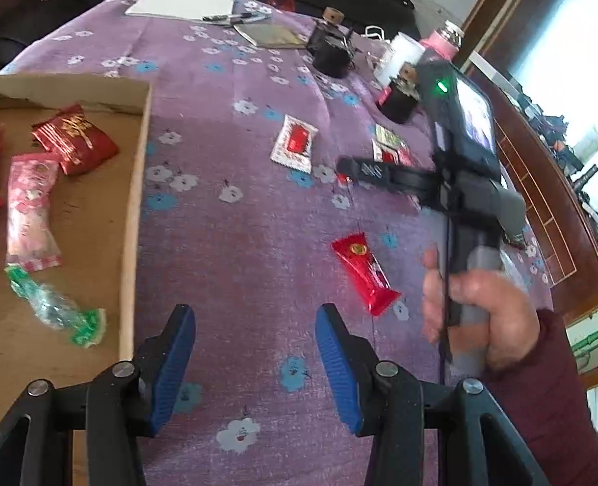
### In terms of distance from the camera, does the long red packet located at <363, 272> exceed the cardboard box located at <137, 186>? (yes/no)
yes

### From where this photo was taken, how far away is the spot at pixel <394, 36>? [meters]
1.291 meters

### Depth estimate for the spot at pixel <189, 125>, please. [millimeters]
255 millimeters

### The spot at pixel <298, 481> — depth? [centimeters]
14.7 centimeters

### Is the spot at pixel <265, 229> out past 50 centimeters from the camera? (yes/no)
no

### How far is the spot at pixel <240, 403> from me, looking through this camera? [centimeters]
16.2 centimeters

